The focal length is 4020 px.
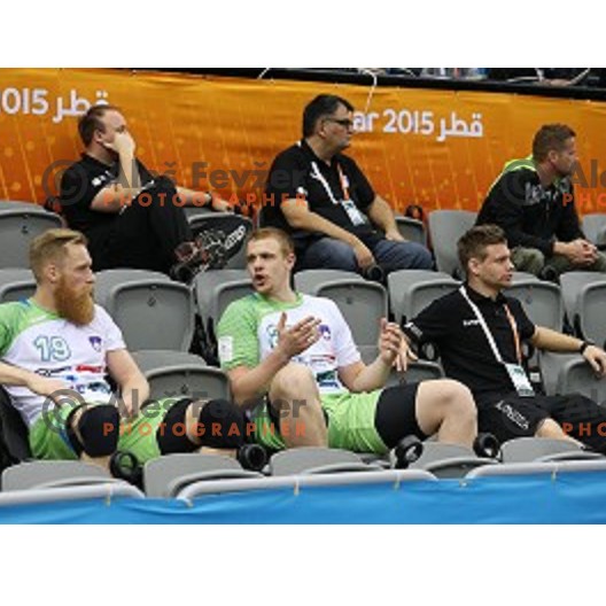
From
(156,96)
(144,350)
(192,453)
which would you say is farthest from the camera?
(156,96)

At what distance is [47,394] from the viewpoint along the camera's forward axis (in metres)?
16.0

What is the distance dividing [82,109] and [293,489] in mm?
7710

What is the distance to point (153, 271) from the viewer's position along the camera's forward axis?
19982mm

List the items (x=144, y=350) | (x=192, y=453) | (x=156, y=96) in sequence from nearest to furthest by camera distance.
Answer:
1. (x=192, y=453)
2. (x=144, y=350)
3. (x=156, y=96)

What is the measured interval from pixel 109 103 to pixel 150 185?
6.93ft

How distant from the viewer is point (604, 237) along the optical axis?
2390cm

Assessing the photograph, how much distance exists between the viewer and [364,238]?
21454mm

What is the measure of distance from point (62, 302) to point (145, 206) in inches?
114

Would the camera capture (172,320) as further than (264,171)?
No

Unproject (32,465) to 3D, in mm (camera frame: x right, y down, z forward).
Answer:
(-977, 587, 14521)

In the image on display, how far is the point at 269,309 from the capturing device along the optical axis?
18078 millimetres

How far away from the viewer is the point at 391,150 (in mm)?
23782

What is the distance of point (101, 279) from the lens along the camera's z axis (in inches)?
750

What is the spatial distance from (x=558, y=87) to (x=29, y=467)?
10.8 meters

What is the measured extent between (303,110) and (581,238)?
5.90 ft

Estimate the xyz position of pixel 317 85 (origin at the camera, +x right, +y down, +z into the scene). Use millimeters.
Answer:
(83, -1257, 23233)

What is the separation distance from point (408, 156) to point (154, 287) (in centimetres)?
532

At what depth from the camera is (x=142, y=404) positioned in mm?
16749

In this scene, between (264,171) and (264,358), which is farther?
(264,171)

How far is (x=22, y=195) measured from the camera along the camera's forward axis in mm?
21385

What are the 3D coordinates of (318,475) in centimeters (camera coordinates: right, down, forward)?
(6, 62, 1435)

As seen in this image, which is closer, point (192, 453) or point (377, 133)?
point (192, 453)
